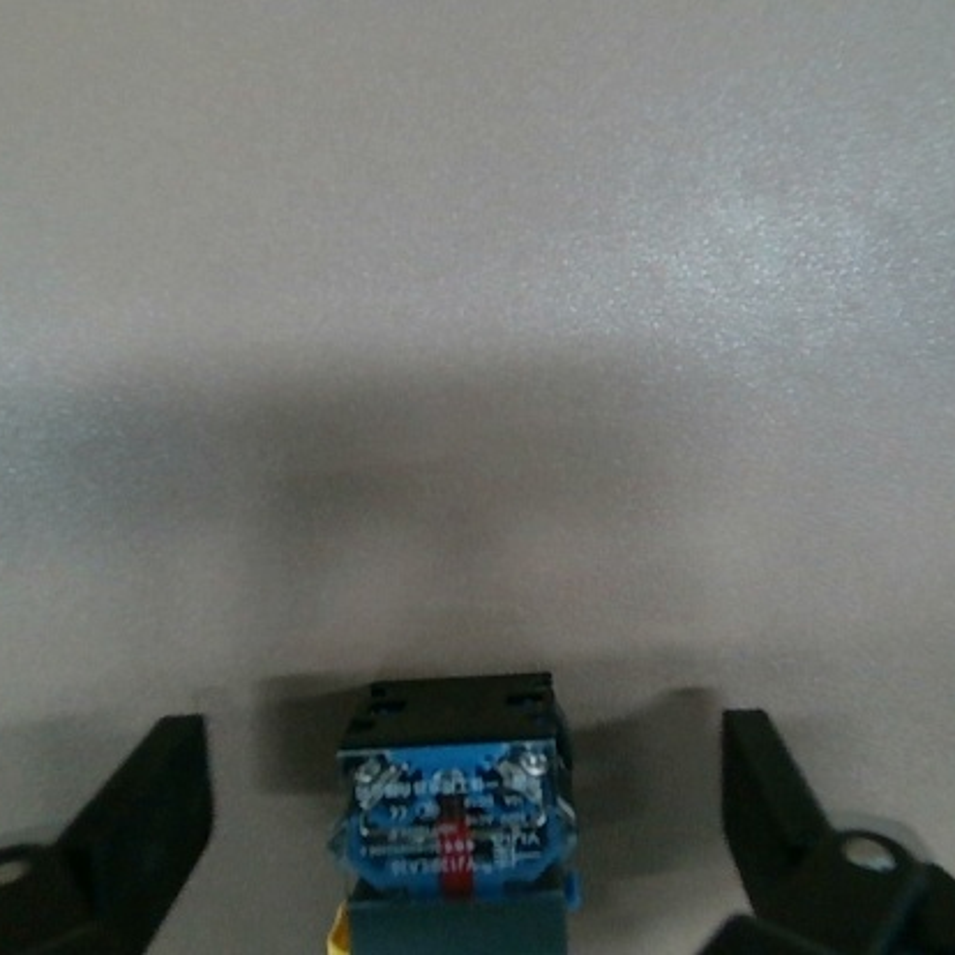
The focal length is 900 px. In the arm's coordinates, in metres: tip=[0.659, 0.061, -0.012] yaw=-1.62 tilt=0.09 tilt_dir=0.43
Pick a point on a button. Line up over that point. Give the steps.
Button: at (448, 799)
Going straight down, the gripper lands at: (466, 729)
Error right in the image ≈ 0.001 m
Error up in the image ≈ 0.003 m
Image right, in the arm's axes = (cos(yaw), sin(yaw)) = (cos(-1.62), sin(-1.62)) = (-0.049, -0.999)
Image up, in the arm's axes = (-sin(yaw), cos(yaw)) = (0.999, -0.049)
Move = error right × image right + error up × image up = 0.001 × (-0.049, -0.999) + 0.003 × (0.999, -0.049) = (0.003, -0.001) m
New position = tip + move = (0.659, 0.061) + (0.003, -0.001) = (0.662, 0.060) m
Distance to move = √(0.003² + (-0.001)²) = 0.003 m
Lined up already (within 0.02 m)? 0.003 < 0.02, so yes
